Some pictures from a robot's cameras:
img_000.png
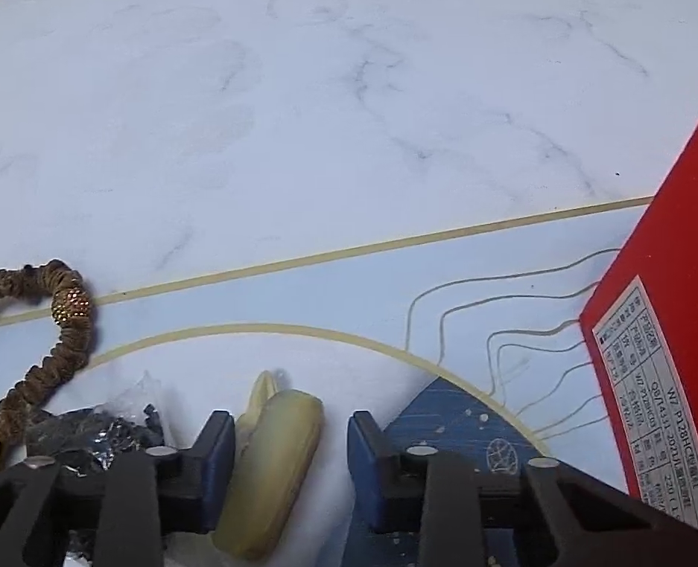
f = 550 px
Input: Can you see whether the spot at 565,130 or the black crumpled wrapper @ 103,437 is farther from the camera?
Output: the spot at 565,130
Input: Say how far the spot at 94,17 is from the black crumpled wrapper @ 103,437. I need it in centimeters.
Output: ~27.2 centimetres
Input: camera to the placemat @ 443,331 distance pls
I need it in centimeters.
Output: ~18.9 centimetres
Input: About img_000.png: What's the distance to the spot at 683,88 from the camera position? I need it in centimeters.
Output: ~26.3 centimetres
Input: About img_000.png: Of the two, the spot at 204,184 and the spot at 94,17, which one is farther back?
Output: the spot at 94,17
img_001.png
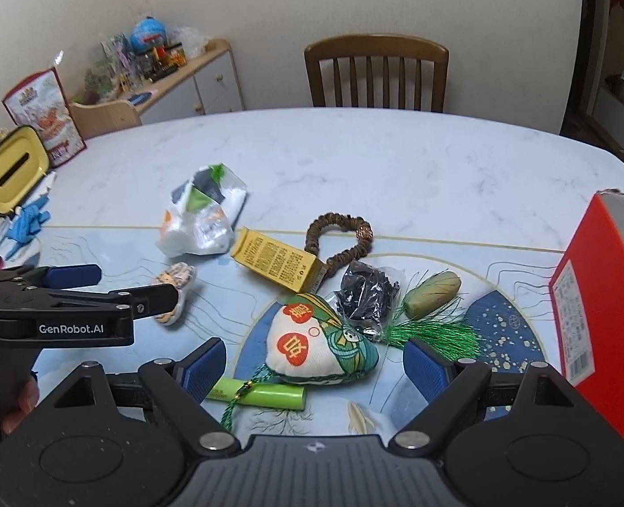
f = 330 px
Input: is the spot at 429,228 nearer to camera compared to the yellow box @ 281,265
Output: no
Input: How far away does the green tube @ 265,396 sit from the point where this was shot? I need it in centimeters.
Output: ~20.6 centimetres
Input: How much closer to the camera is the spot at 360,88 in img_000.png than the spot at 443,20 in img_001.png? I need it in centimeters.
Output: 58.7 centimetres
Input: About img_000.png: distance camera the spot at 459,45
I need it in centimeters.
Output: ~27.0 centimetres
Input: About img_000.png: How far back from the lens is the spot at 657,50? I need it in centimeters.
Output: ~28.1 centimetres
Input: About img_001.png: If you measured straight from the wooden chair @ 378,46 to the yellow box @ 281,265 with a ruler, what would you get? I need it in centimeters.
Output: ~92.1 centimetres
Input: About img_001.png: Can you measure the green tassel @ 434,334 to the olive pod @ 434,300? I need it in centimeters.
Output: ~2.6 centimetres
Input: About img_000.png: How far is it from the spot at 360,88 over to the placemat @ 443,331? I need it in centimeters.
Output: ~12.7 centimetres
